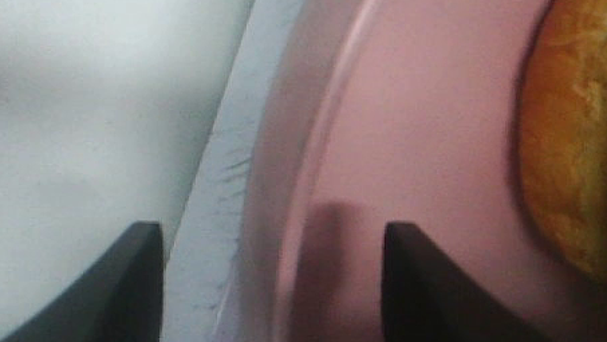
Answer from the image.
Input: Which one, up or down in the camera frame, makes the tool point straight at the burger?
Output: up
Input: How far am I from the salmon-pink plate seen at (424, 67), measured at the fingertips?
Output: about 0.066 m
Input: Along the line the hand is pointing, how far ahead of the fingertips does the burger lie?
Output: about 0.052 m
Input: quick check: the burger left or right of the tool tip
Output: right
